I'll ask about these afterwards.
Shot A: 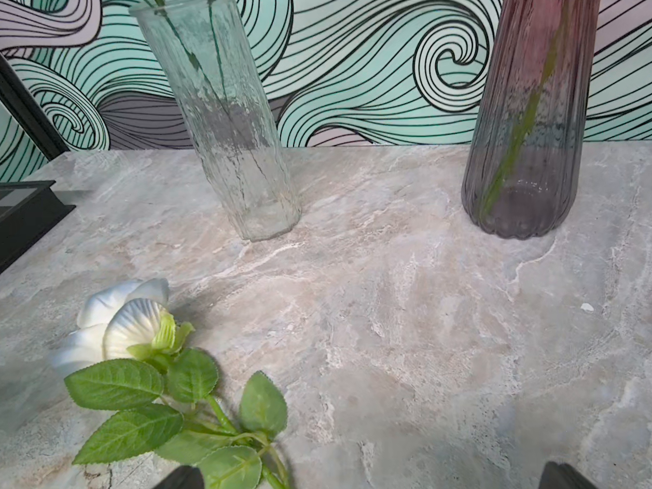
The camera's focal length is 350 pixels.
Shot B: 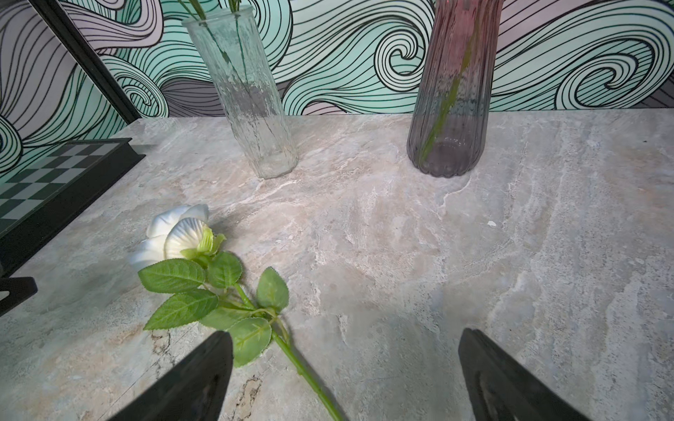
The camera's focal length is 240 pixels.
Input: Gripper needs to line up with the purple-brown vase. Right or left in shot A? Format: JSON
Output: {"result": "right"}
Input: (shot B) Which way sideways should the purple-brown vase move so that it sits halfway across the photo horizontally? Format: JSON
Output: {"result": "left"}
